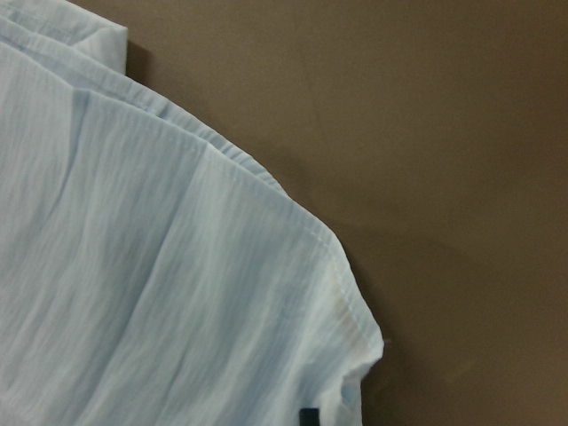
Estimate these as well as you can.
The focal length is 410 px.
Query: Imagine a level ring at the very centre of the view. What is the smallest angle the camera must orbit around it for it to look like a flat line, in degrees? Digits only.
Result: 78
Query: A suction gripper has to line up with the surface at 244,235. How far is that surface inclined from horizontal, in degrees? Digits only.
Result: 2
